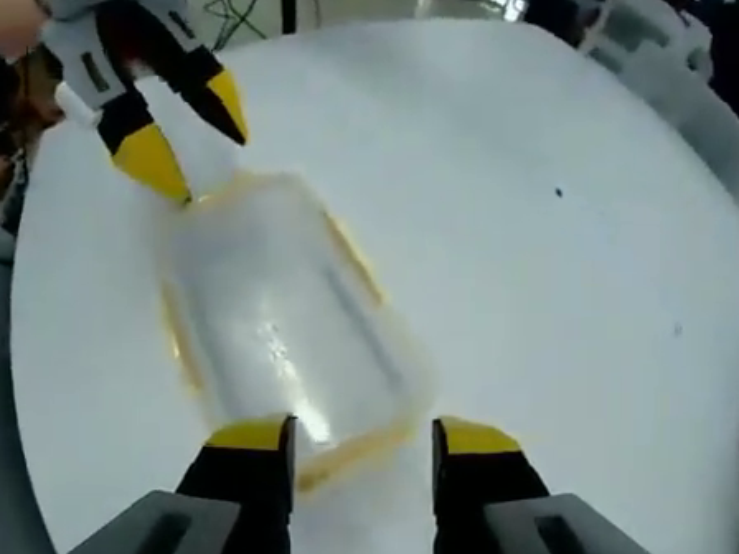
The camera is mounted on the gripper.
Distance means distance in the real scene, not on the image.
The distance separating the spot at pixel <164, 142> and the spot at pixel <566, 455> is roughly 325 mm.
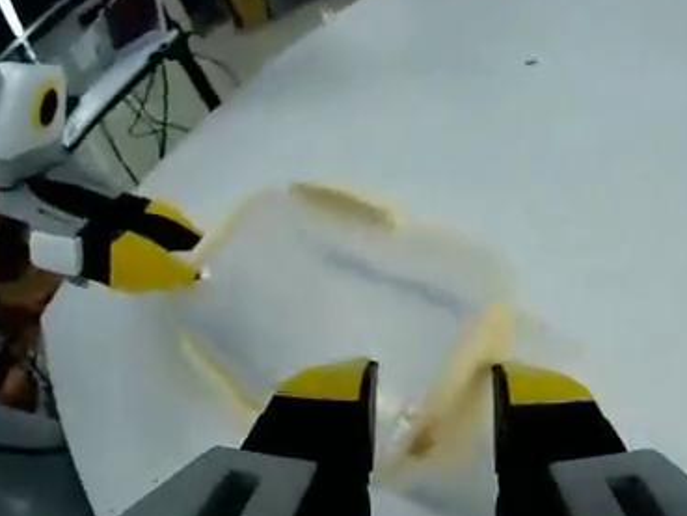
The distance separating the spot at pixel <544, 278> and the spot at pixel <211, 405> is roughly 233 mm.
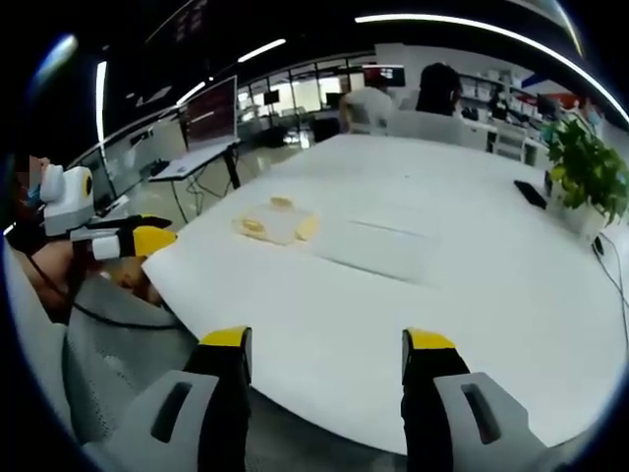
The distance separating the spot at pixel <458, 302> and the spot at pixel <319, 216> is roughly 303 mm.
